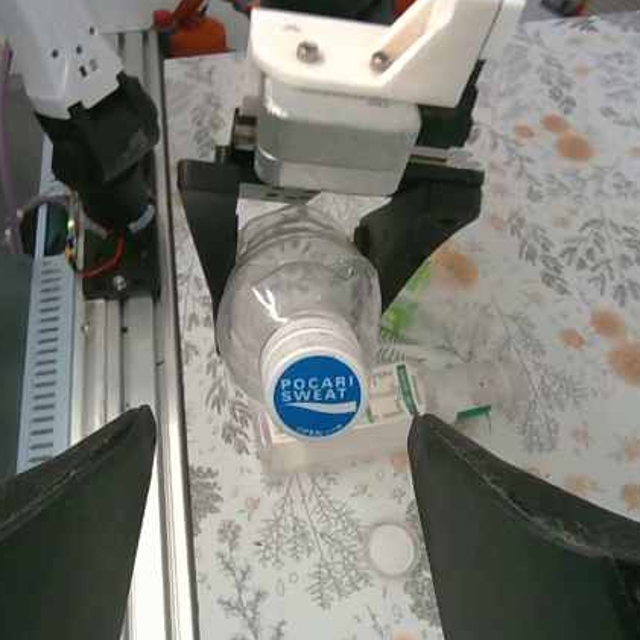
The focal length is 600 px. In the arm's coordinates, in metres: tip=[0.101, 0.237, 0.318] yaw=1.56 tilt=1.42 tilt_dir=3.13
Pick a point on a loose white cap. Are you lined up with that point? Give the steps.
Loose white cap: pixel (391, 551)
Spot straight below the gripper: (288, 609)
Error right in the picture ≈ 0.075 m
Error up in the picture ≈ 0.039 m
Picture right, in the arm's axes = (cos(yaw), sin(yaw)) = (cos(1.56), sin(1.56)) = (0.011, 1.000)
Picture up, in the arm's axes = (-sin(yaw), cos(yaw)) = (-1.000, 0.011)
Move = error right * picture right + error up * picture up = 0.075 * (0.011, 1.000) + 0.039 * (-1.000, 0.011) = (-0.038, 0.075) m
Goal = tip + move = (0.101, 0.237) + (-0.038, 0.075) = (0.063, 0.312) m
Distance to move = sqrt((-0.038)^2 + 0.075^2) = 0.084 m
Lined up (within 0.02 m)? 0.084 >= 0.02, so no
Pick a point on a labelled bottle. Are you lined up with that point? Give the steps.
Labelled bottle: pixel (406, 402)
Spot straight below the gripper: (288, 609)
Error right in the picture ≈ 0.086 m
Error up in the picture ≈ 0.130 m
Picture right, in the arm's axes = (cos(yaw), sin(yaw)) = (cos(1.56), sin(1.56)) = (0.011, 1.000)
Picture up, in the arm's axes = (-sin(yaw), cos(yaw)) = (-1.000, 0.011)
Move = error right * picture right + error up * picture up = 0.086 * (0.011, 1.000) + 0.130 * (-1.000, 0.011) = (-0.129, 0.087) m
Goal = tip + move = (0.101, 0.237) + (-0.129, 0.087) = (-0.028, 0.324) m
Distance to move = sqrt((-0.129)^2 + 0.087^2) = 0.156 m
Lined up (within 0.02 m)? 0.156 >= 0.02, so no
